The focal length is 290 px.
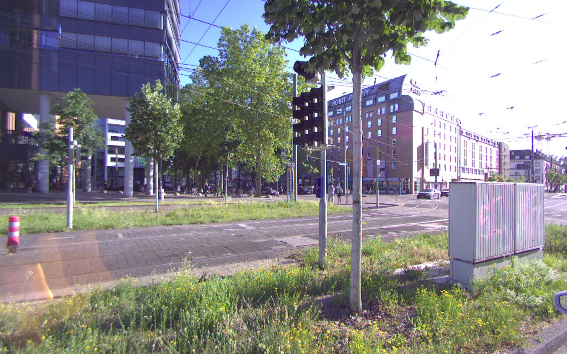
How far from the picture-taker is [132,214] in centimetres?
1279

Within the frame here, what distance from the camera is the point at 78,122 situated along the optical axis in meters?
21.1

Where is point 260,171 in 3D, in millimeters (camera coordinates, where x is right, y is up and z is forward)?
(-3364, 925, 38111)

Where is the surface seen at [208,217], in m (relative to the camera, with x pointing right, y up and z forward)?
(-3.54, -1.69, 13.24)

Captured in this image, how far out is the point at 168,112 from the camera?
1419 cm

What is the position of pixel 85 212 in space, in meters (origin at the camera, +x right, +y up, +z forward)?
(-8.92, -1.44, 12.94)

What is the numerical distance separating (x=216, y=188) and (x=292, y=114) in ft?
123

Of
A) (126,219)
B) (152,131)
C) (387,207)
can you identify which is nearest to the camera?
(126,219)

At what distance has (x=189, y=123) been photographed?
126 ft

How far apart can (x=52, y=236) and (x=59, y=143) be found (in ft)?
52.0

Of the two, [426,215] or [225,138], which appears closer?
[426,215]

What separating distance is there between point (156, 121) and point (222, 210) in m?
5.64

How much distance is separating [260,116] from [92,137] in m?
15.2

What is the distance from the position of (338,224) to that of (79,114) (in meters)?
20.5

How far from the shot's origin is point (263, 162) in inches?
1479

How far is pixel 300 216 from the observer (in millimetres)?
14746

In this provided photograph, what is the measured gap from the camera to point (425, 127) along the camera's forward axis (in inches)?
2917

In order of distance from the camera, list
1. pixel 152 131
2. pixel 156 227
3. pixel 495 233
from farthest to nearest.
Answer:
pixel 152 131 → pixel 156 227 → pixel 495 233

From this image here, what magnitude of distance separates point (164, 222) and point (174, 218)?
1.77 feet

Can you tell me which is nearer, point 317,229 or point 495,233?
point 495,233

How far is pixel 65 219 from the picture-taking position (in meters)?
10.2

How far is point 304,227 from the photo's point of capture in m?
10.8

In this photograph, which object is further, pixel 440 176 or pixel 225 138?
pixel 440 176
